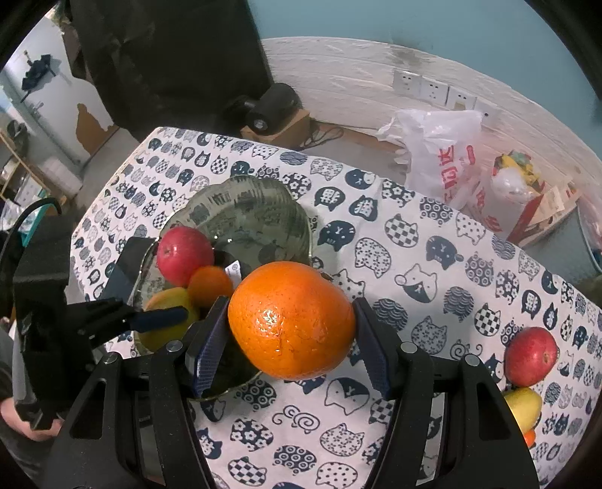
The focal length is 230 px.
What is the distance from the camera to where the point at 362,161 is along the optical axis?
78.0 cm

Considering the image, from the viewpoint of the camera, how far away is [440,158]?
0.479 meters

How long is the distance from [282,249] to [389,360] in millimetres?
200

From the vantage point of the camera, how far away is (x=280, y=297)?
88 mm

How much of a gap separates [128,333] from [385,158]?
882 millimetres

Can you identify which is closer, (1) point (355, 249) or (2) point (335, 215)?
(1) point (355, 249)

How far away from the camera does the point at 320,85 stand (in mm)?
698

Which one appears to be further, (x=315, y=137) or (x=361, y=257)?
(x=315, y=137)

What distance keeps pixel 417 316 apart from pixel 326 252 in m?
0.115

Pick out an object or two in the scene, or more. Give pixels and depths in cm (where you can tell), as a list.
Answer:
- bowl (260, 211): 29.1 cm
- yellow fruit (525, 406)
- red apple (531, 361)

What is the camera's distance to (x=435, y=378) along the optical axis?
59 millimetres

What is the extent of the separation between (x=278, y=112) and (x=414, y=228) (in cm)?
70.5

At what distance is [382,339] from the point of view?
0.261ft

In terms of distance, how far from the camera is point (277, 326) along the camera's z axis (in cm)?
8.4

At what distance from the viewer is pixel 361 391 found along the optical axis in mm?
181

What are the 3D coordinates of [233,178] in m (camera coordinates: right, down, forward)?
(-0.072, -0.082, 0.275)

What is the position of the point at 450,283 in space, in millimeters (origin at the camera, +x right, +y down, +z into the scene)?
(170, 43, 202)

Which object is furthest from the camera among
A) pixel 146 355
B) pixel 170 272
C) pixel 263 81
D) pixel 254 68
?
pixel 263 81
